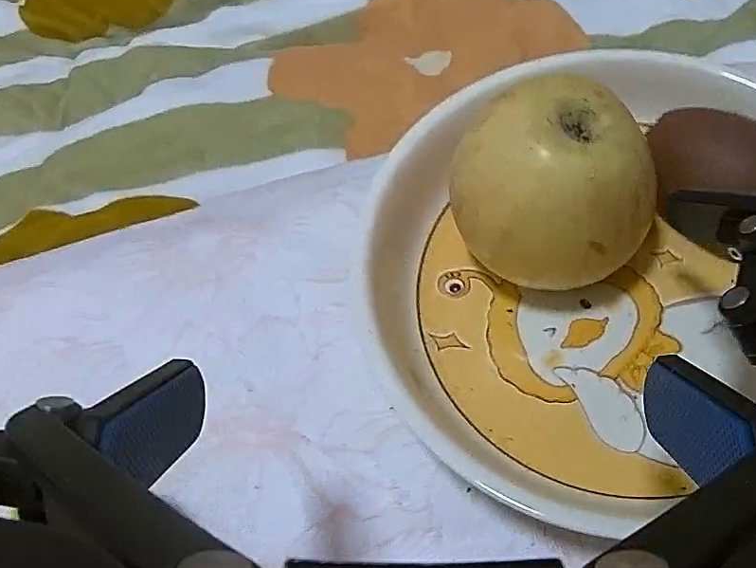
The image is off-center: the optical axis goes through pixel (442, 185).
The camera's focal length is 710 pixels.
1. Tell me the coordinates of the large yellow apple in the camera's frame of reference, where the axes are x right, y down, z forward, in centimetres.
(4.0, -0.9, 21.4)
